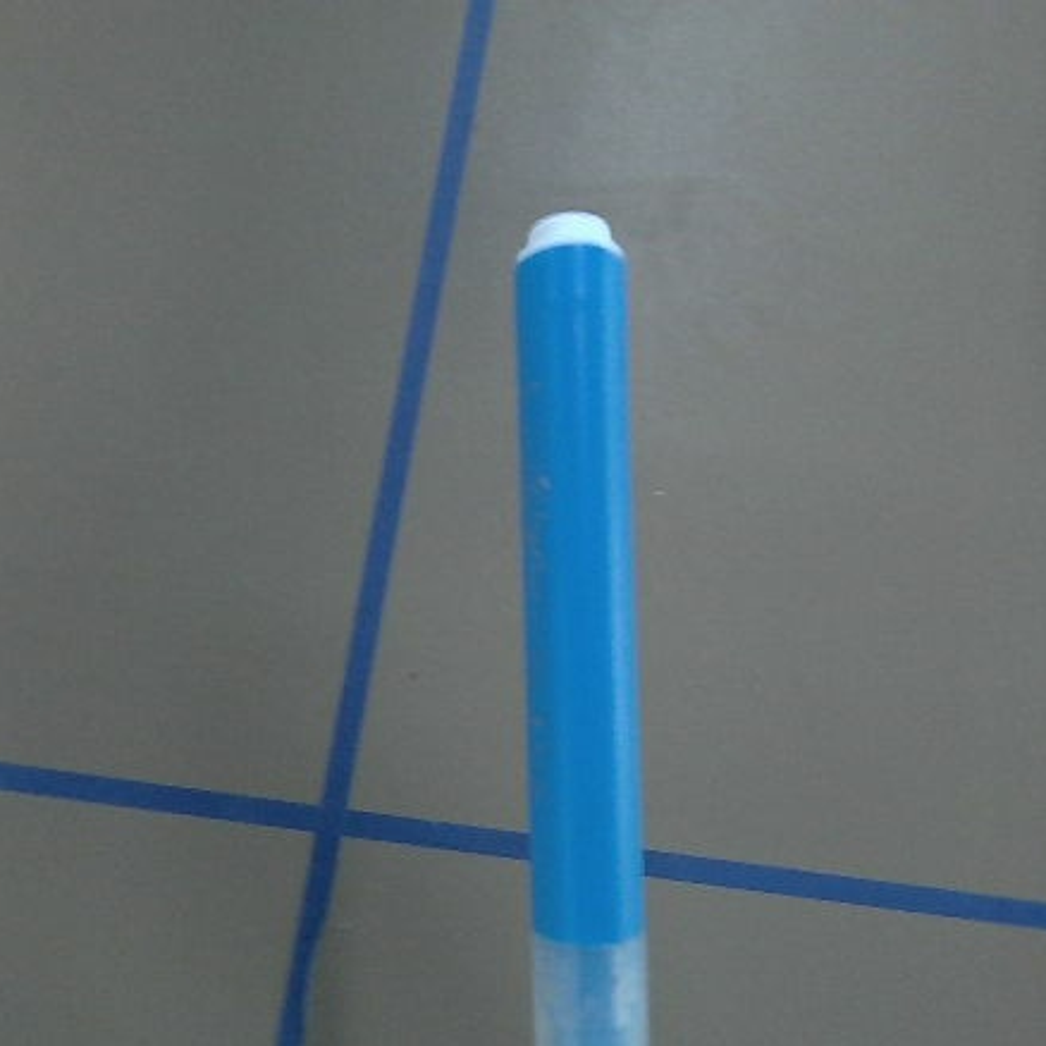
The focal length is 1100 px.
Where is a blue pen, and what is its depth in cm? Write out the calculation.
Pixel: (574, 275)
Opposite edges: (530, 681), (637, 678)
Apparent size = √((637 − 530)² + (681 − 678)²) = 107 px
Physical size ≈ 1.4 cm
Depth = focal length × physical size / apparent size = 1100 × 1.4 / 107 = 14.4 cm
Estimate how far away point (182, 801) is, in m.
0.401
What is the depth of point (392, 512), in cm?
42.0
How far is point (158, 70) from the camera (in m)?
0.438
